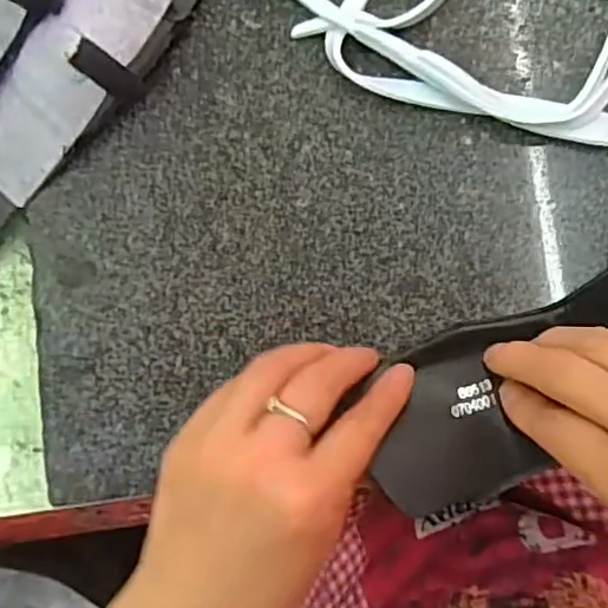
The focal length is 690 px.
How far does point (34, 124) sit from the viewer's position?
0.333 m

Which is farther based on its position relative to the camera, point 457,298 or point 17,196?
point 17,196

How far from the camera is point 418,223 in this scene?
314 mm

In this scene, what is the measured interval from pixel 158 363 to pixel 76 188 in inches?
3.70

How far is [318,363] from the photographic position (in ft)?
0.932

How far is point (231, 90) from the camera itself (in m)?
0.336

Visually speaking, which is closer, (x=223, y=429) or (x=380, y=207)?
(x=223, y=429)

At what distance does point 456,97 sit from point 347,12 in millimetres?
67

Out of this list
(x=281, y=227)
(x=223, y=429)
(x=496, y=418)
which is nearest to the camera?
(x=223, y=429)

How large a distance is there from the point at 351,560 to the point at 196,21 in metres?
0.347

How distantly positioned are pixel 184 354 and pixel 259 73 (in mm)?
138

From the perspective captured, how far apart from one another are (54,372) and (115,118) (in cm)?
12.4

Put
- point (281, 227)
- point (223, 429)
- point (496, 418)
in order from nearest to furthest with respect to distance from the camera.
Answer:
point (223, 429), point (496, 418), point (281, 227)

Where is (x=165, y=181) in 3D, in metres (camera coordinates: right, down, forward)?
(-0.064, -0.060, 0.341)

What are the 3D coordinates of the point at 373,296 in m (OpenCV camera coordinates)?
(0.033, -0.004, 0.317)

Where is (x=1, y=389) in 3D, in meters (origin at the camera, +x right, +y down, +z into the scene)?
(-0.152, 0.043, 0.385)

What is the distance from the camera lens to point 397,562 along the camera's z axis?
42.4 centimetres

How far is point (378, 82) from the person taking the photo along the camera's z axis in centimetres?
31.4

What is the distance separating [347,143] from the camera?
1.059 feet

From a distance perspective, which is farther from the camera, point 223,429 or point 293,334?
point 293,334

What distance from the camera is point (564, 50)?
30.3cm

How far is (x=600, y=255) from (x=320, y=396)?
0.141 meters

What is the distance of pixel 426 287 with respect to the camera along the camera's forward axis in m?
0.312
